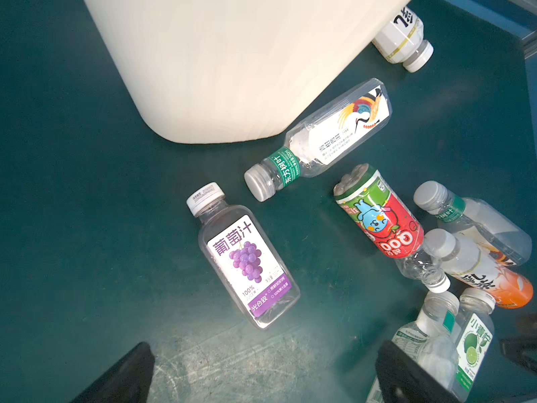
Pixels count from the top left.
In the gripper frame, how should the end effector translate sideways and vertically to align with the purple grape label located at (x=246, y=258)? The gripper should go 2.0cm left and 6.2cm down.
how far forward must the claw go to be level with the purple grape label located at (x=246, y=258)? Still 13.2cm.
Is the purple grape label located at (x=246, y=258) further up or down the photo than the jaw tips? The purple grape label located at (x=246, y=258) is further up in the photo.
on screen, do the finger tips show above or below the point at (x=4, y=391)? The finger tips appear above the point at (x=4, y=391) in the 2D image.
